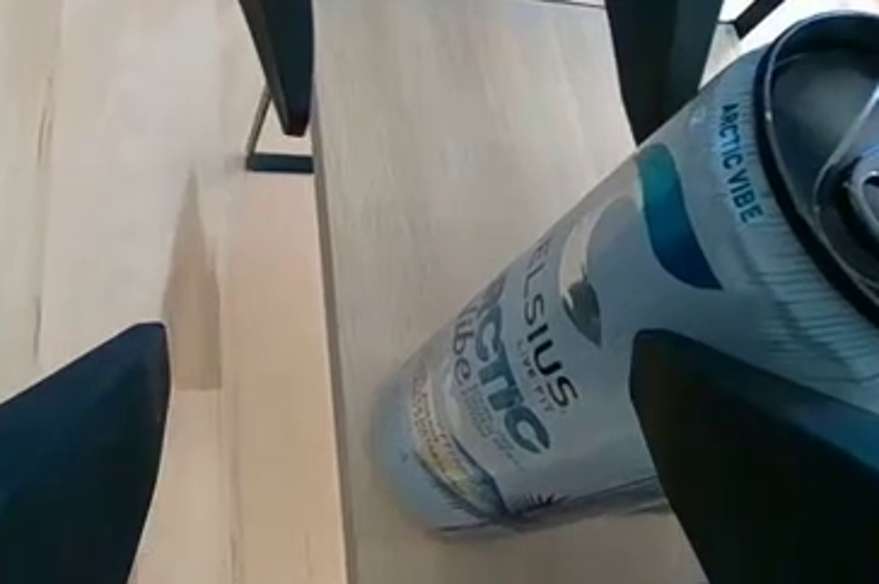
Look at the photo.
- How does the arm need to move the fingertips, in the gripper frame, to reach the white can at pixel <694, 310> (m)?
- Right by 0.036m, then up by 0.008m, then back by 0.002m
